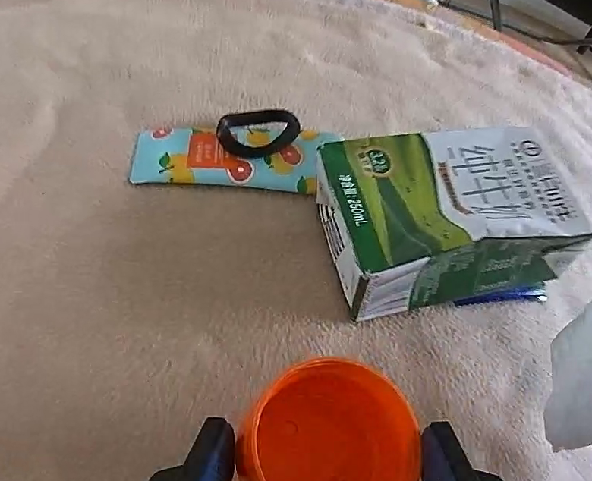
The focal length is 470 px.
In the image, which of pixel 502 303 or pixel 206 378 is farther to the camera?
pixel 502 303

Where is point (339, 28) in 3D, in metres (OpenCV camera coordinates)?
(0.031, -0.164, 0.333)

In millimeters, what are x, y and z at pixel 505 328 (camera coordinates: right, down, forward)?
(99, 40, 202)

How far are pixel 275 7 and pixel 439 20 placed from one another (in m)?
0.168

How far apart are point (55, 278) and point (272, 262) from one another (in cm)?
8.9

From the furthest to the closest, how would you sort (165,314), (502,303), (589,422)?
(502,303)
(165,314)
(589,422)

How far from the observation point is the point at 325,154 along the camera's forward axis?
7.18 inches

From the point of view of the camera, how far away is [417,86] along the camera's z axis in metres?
0.309

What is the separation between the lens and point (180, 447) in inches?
5.56

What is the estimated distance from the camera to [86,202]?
0.191 m

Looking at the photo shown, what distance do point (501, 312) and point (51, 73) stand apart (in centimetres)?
28.1

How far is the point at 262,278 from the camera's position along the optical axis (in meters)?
0.188

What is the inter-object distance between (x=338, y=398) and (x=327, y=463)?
1.8 cm

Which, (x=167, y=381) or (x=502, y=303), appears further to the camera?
(x=502, y=303)

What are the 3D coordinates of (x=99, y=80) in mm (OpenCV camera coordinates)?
(-112, -95, 242)

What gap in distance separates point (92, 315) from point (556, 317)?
0.221 m

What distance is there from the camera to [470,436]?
0.543 feet

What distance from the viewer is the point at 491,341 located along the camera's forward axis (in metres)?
0.195

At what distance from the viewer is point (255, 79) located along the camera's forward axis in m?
0.267

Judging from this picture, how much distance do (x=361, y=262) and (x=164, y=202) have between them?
0.094 metres

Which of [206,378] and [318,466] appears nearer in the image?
[318,466]

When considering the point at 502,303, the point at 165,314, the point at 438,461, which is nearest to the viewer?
the point at 438,461

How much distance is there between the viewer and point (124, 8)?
0.294 metres
